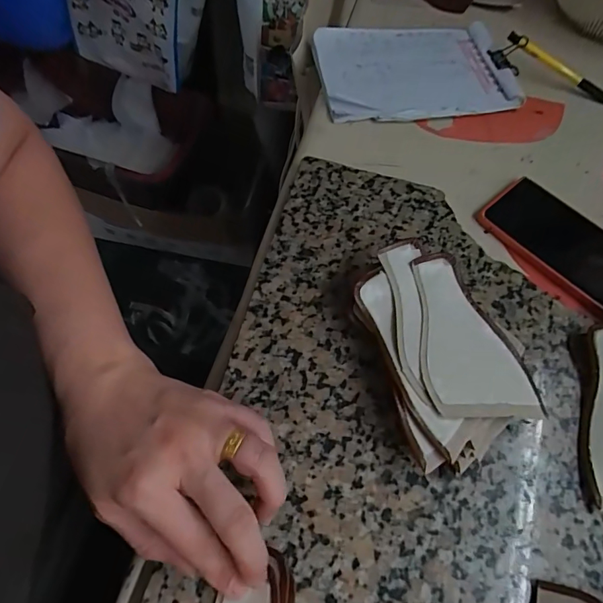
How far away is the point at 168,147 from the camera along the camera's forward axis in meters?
0.986

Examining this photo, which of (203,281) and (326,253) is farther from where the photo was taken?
(203,281)

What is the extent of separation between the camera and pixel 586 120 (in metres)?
0.490

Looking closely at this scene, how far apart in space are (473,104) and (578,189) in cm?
14.1

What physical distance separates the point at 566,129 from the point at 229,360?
452mm

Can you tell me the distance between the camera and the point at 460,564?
26.2cm

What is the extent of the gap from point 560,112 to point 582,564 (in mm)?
461

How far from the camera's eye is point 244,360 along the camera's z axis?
312mm

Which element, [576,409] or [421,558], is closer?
[421,558]

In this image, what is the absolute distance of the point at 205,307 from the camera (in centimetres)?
104.4

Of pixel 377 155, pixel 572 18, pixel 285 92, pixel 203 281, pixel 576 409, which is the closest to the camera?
pixel 576 409

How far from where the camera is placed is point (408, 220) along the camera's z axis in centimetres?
38.1

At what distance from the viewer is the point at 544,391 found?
316 mm

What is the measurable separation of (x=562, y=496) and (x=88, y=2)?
0.920 metres

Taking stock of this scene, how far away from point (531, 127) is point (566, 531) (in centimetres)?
40.4

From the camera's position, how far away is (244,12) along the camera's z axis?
25.19 inches

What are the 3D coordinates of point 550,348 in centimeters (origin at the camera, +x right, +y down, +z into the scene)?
(19.1, 3.6, 33.4)

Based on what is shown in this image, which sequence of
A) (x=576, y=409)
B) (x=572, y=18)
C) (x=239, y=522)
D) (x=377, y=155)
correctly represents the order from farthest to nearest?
(x=572, y=18), (x=377, y=155), (x=576, y=409), (x=239, y=522)

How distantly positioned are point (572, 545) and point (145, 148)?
102.8 centimetres

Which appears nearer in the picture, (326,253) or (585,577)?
(585,577)

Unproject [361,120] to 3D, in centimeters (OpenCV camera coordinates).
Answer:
(6.3, -18.8, 45.1)

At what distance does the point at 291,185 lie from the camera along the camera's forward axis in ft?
1.292

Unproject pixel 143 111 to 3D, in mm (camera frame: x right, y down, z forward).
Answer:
(-346, -416, 953)
